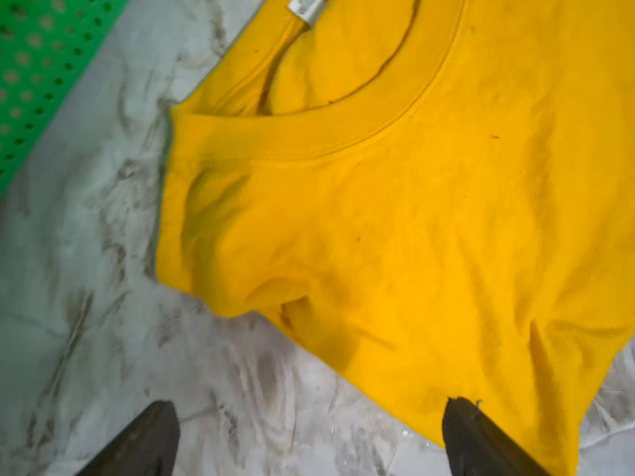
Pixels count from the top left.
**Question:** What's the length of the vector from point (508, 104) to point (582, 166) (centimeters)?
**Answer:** About 4.7 centimeters.

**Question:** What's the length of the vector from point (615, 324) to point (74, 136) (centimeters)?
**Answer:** About 28.1 centimeters.

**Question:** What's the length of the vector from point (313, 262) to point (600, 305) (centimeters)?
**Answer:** About 14.3 centimeters.

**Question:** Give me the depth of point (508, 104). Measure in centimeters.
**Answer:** About 15.0 centimeters.

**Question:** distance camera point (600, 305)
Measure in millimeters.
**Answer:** About 156 millimeters.

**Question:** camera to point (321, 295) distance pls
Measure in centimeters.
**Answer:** 14.3 centimeters, roughly.

